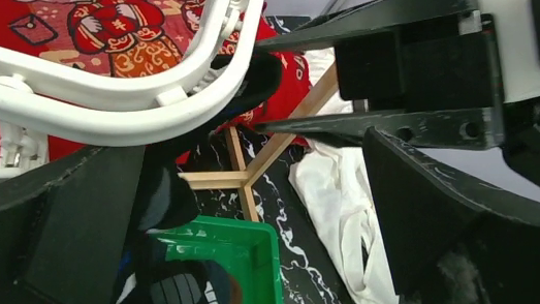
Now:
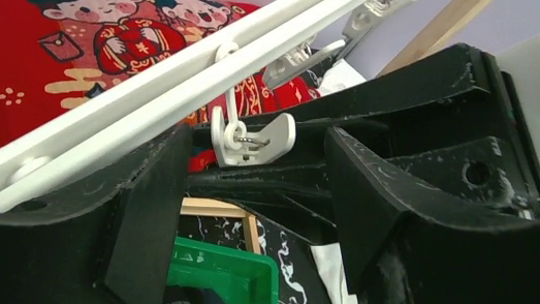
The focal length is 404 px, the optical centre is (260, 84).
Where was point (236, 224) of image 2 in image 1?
[233, 195]
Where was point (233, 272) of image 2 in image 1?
[233, 242]
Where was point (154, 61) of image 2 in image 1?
[132, 37]
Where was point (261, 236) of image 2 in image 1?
[258, 205]
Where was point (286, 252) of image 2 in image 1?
[284, 218]
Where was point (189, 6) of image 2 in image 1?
out of view
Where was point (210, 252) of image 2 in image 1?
[209, 225]
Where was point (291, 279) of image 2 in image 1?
[291, 244]
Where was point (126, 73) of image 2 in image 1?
[105, 52]
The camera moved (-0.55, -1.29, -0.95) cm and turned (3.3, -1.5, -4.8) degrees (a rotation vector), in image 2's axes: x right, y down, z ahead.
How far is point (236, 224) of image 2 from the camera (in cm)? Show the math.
In image 1: (233, 195)
Lens distortion: small
With the camera's turn undone = (233, 195) rotated by (-3.3, 1.5, 4.8) degrees = (233, 218)
Disparity in y = 218 - 224 = -6 px, too small to triangulate
Depth ≈ 64.9 cm
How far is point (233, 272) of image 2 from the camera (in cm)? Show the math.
In image 1: (233, 242)
Lens distortion: small
With the camera's turn undone = (233, 242) rotated by (-3.3, 1.5, 4.8) degrees = (229, 267)
Disparity in y = 267 - 272 = -5 px, too small to triangulate
Depth ≈ 57.9 cm
